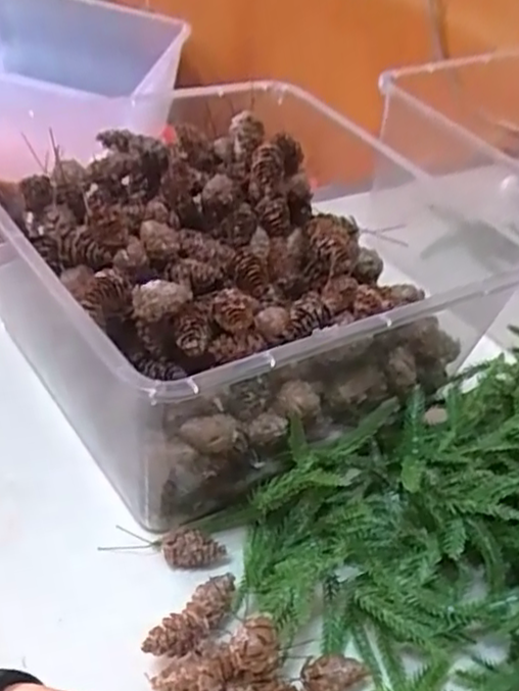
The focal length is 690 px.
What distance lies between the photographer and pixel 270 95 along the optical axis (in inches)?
23.87

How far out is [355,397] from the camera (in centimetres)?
44.0

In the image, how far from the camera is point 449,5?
1158 millimetres

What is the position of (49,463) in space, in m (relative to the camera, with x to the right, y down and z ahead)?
(-0.140, 0.079, 0.445)

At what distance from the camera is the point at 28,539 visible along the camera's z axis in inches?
15.66

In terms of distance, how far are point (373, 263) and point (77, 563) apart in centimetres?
29.9

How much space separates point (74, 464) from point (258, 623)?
0.181m

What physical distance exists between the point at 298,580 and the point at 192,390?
12.2 centimetres

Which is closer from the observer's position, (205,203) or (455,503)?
(455,503)

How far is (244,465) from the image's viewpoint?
1.417 feet

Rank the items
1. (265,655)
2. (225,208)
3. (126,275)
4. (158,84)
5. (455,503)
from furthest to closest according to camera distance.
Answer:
(158,84) → (225,208) → (126,275) → (455,503) → (265,655)

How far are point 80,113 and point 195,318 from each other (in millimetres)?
584

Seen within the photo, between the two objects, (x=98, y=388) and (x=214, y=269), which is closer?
(x=98, y=388)

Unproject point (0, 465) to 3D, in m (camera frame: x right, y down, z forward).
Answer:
(-0.171, 0.079, 0.438)

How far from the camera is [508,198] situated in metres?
0.874

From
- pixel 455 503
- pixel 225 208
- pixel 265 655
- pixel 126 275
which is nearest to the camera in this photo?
pixel 265 655

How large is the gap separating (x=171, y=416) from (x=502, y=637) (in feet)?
0.785

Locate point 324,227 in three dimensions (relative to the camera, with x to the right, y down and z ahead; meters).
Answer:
(0.045, -0.080, 0.514)

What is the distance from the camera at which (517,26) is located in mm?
1169

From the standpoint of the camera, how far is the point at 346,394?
437mm

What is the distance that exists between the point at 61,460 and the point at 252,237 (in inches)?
8.37

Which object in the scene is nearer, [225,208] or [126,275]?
[126,275]

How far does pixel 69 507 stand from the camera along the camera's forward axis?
42.0 cm
